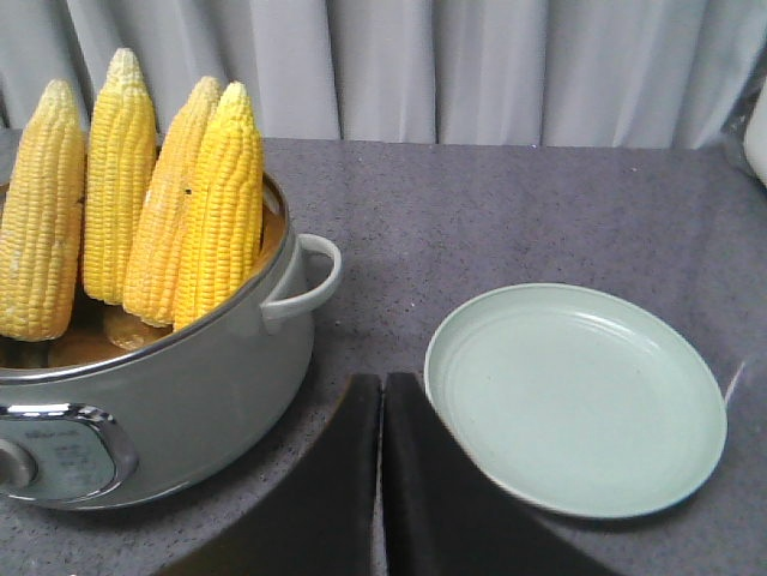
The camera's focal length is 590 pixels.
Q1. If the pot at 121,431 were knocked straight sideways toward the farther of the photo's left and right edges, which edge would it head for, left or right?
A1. Right.

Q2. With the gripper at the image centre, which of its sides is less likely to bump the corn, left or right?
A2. Right.

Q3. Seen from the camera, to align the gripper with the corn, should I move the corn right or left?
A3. Right.

